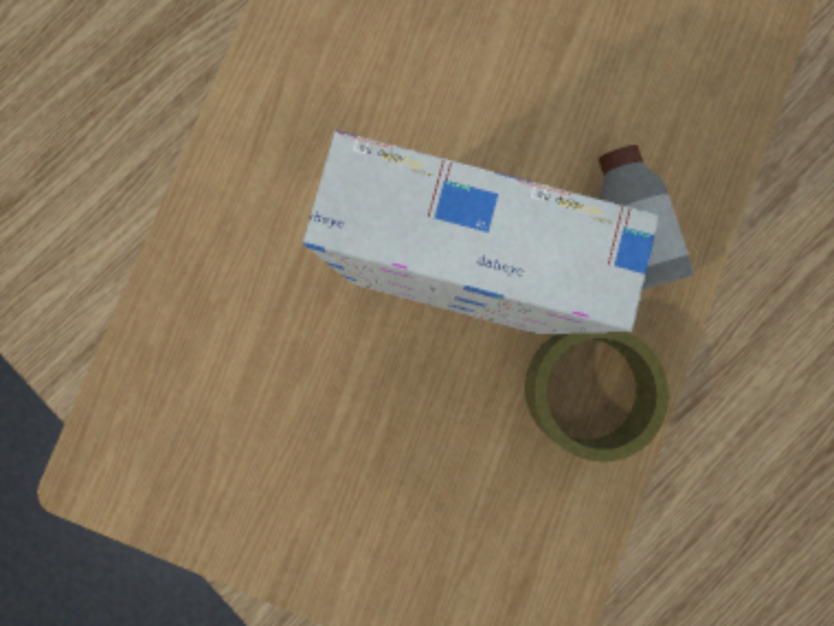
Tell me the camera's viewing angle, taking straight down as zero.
Around 2°

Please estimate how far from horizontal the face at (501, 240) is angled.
Around 0°

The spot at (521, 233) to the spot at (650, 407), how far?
Around 0.249 m

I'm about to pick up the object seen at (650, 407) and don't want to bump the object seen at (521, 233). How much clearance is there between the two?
Around 0.008 m

